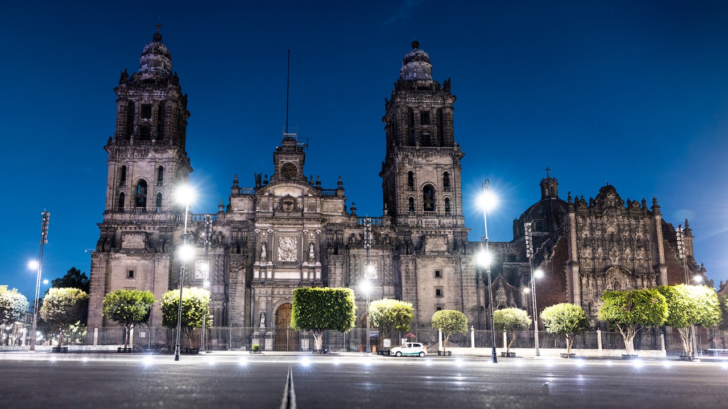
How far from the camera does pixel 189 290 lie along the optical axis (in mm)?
51938

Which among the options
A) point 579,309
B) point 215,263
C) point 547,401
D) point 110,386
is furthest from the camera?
point 215,263

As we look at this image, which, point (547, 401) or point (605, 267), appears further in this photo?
point (605, 267)

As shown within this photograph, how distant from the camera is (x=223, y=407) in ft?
46.5

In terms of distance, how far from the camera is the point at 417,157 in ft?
223

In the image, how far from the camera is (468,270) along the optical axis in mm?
64562

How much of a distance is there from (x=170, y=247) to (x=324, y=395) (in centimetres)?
4936

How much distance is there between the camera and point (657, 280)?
63.9 m

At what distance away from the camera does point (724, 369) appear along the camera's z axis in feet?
116

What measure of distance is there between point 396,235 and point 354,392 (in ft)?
157

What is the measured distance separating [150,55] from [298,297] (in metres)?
36.3

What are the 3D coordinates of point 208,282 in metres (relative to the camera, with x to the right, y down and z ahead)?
(-16.16, 8.12, 62.47)

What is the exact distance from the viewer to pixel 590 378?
2595 centimetres

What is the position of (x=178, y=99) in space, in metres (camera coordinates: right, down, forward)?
(-21.08, -11.91, 68.25)

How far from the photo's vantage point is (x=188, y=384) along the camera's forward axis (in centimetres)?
2023

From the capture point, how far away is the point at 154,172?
65625 mm

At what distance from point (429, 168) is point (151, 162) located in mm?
30814

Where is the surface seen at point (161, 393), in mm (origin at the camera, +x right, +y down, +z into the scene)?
(-5822, 5445, 17312)

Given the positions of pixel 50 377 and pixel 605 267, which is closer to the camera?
pixel 50 377

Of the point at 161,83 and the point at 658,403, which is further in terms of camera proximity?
the point at 161,83

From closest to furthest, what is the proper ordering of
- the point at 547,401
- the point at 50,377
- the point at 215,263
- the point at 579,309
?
the point at 547,401 < the point at 50,377 < the point at 579,309 < the point at 215,263

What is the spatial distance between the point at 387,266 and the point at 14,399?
50.2m

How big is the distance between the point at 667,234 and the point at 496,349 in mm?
26858
